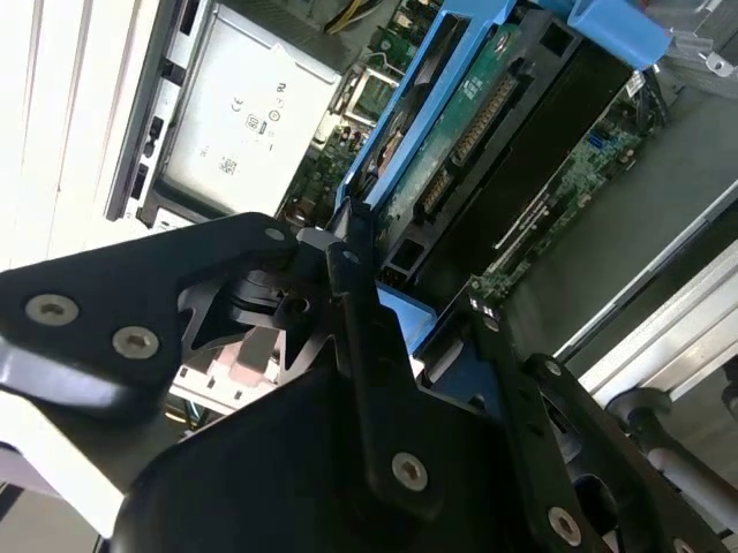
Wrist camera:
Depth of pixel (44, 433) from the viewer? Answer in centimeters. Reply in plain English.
Pixel (44, 433) sits 6.1 cm from the camera.
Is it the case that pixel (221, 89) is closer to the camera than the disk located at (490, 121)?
No.
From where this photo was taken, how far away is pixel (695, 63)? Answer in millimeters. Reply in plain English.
Measured from the camera, pixel (695, 63) is 296 mm away.
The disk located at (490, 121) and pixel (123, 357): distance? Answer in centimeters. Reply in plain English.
Measured point to point, the disk located at (490, 121) and pixel (123, 357) are 9.4 cm apart.
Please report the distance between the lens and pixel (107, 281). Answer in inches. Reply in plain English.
Pixel (107, 281) has a depth from the camera of 2.9 in.
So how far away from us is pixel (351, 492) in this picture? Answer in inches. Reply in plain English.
Pixel (351, 492) has a depth from the camera of 2.5 in.
